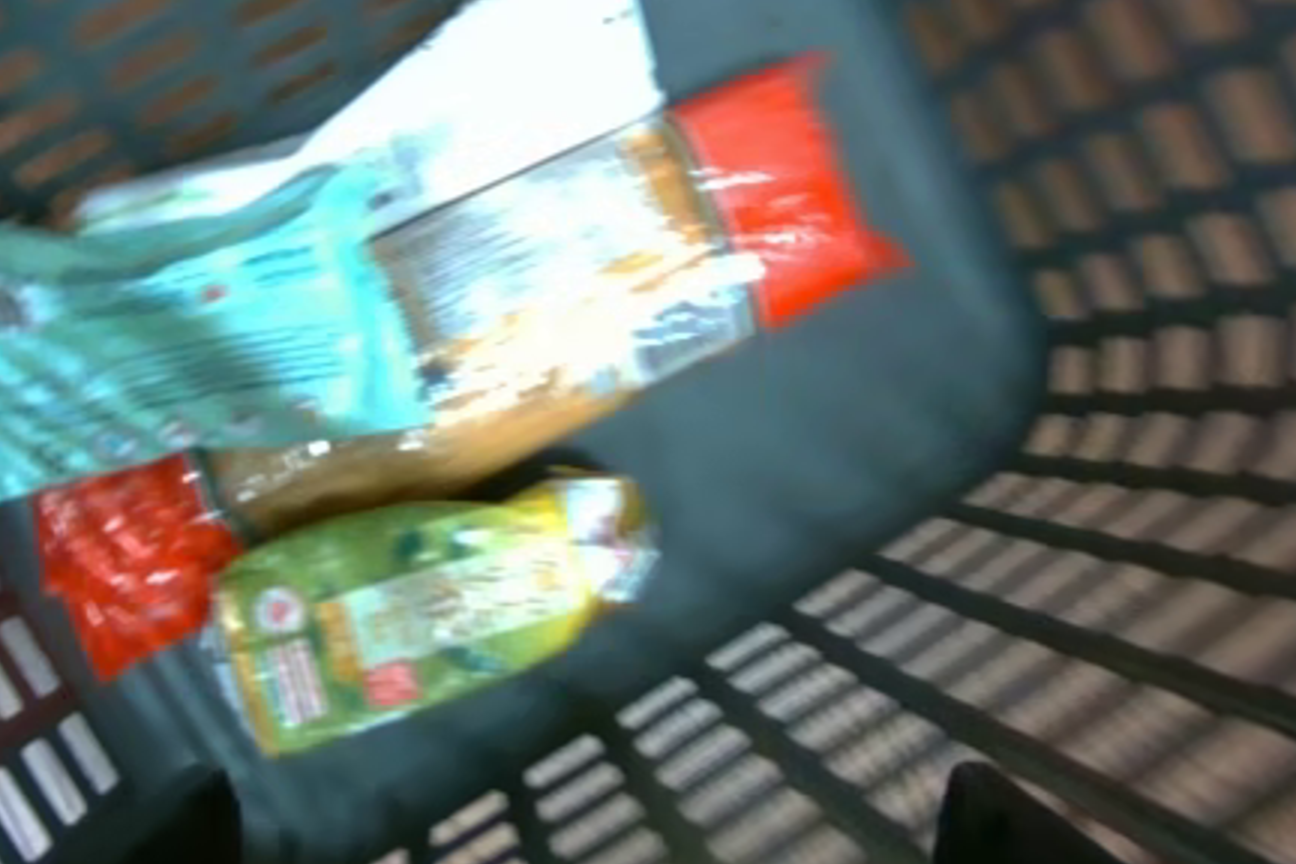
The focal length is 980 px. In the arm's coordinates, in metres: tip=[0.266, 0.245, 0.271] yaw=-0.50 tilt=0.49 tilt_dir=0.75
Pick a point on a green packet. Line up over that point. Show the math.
Green packet: pixel (409, 601)
Going straight down, the gripper lands at: (453, 591)
Offset right in the image: about -0.013 m
Offset up in the image: about -0.004 m
Image right, in the arm's axes = (cos(yaw), sin(yaw)) = (cos(-0.50), sin(-0.50)) = (0.878, -0.479)
Image up, in the arm's axes = (-sin(yaw), cos(yaw)) = (0.479, 0.878)
Move = offset right * image right + offset up * image up = -0.013 * (0.878, -0.479) + (-0.004) * (0.479, 0.878) = (-0.013, 0.003) m
Goal = tip + move = (0.266, 0.245) + (-0.013, 0.003) = (0.253, 0.248) m
Distance to move = sqrt((-0.013)^2 + 0.003^2) = 0.013 m
Lined up before moving (within 0.02 m)? 0.013 < 0.02, so yes
